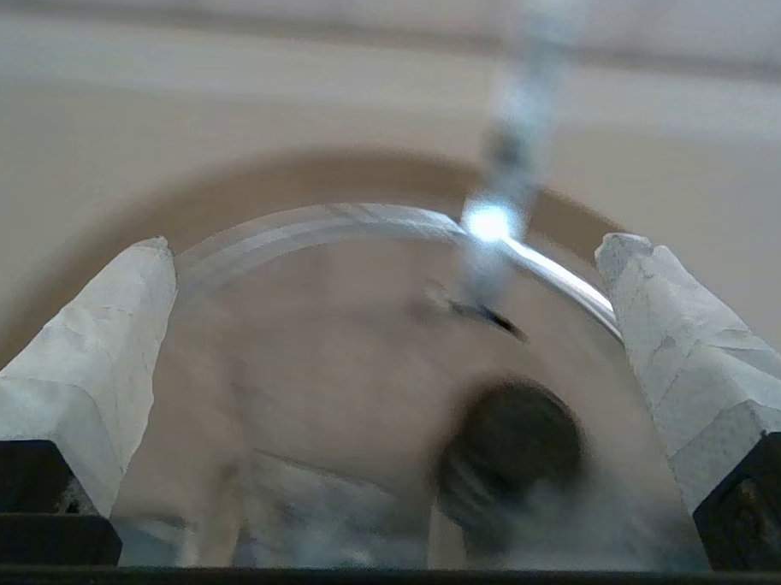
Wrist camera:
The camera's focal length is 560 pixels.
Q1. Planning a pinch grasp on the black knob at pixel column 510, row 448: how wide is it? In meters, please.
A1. Approximately 0.036 meters

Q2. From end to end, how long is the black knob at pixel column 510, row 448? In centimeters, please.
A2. Approximately 5.3 centimeters

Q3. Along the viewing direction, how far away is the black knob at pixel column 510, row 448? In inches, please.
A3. Approximately 6.7 inches

